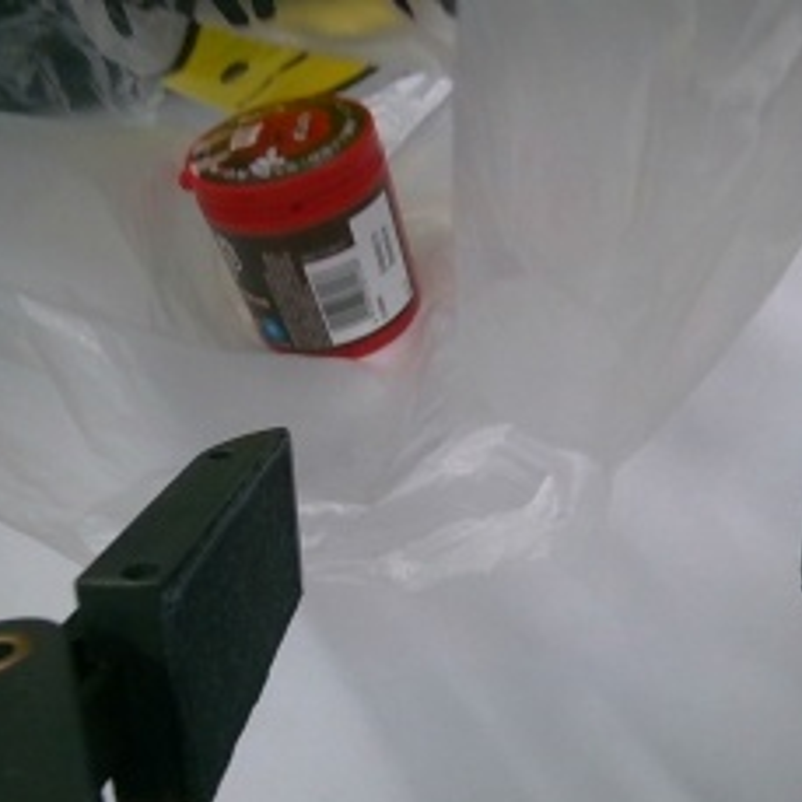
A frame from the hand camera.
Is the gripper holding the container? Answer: No, it isn't.
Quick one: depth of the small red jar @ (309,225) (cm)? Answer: 25.0 cm
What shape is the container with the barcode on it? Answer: It is a short cylinder with a round lid.
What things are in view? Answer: A red and dark container, clear plastic bag, black gripper finger, white surface
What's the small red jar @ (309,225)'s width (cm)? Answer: 6.0 cm
